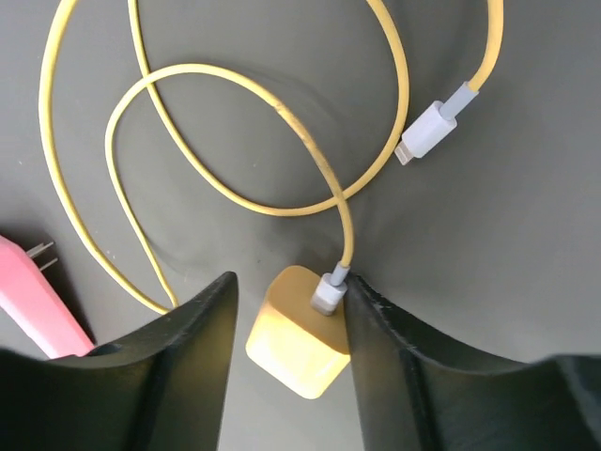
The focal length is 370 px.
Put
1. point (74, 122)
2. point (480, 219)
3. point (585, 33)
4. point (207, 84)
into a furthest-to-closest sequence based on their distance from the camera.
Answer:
1. point (74, 122)
2. point (207, 84)
3. point (480, 219)
4. point (585, 33)

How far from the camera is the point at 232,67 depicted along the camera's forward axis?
13.0 centimetres

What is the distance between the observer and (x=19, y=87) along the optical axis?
199mm

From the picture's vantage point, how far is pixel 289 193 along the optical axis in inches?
5.68

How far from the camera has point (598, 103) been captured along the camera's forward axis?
0.087 metres

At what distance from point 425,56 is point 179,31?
8.8cm

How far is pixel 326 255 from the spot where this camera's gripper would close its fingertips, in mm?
17

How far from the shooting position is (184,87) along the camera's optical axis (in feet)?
0.473

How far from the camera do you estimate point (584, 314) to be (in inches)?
4.41

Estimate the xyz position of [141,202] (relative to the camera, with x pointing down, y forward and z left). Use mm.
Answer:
(-14, 195, 85)

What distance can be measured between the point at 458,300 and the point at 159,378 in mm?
106

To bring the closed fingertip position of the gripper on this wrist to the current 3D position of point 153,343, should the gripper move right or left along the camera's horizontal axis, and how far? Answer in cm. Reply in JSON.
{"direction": "left", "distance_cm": 2.8}

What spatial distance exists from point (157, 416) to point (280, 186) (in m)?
0.098

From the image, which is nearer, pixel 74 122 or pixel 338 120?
pixel 338 120

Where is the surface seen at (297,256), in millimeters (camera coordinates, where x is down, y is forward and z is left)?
(12, 159, 1)

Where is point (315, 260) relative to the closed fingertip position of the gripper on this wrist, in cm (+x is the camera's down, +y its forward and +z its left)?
(-0.7, 0.6, -1.0)

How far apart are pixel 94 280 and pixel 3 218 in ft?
0.349

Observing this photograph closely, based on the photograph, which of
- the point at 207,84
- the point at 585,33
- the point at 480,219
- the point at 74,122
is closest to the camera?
the point at 585,33

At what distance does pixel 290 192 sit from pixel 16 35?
16.1cm

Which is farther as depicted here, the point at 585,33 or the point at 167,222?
the point at 167,222

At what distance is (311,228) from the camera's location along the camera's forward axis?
0.148m

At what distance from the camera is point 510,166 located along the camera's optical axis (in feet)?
0.336

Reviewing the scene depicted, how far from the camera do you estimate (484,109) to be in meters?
0.099

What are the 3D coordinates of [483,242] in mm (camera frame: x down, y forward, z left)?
(5, 117, -58)

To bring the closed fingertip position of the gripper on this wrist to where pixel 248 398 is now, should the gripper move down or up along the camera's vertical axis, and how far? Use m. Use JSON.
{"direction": "down", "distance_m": 0.093}

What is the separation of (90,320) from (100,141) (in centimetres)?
19.5
